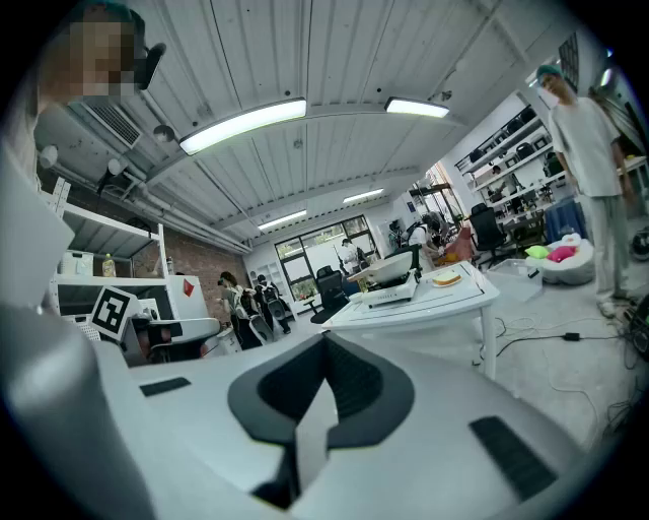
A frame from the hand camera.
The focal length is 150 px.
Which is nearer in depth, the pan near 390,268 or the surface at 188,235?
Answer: pan near 390,268
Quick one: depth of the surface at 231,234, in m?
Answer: 3.67
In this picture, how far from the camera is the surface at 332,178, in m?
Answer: 3.14
